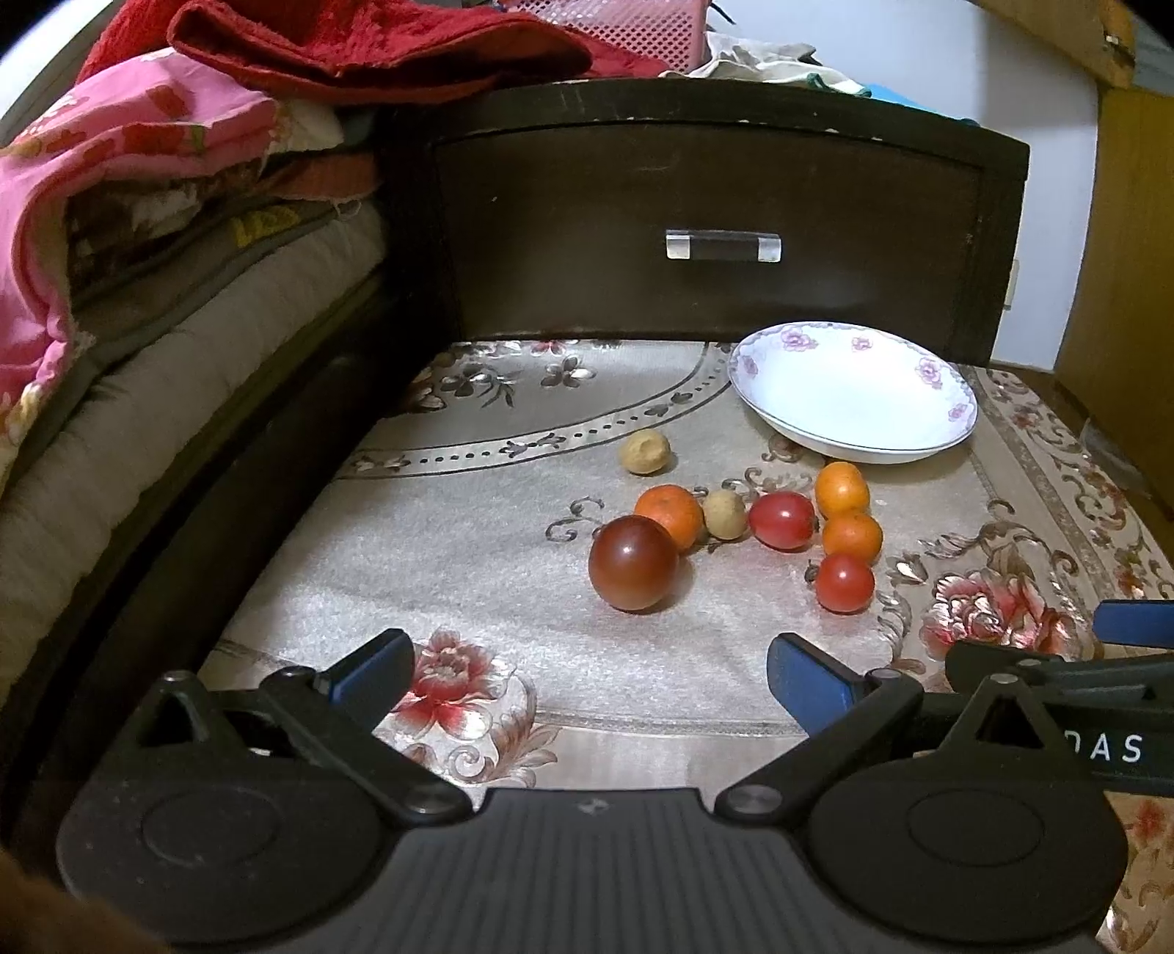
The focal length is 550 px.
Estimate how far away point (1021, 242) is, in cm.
61.2
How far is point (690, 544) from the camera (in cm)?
26.5
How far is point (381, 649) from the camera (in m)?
0.119
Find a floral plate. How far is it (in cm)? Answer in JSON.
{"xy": [853, 392], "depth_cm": 36.4}
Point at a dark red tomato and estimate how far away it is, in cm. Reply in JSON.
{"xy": [780, 518], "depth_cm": 25.7}
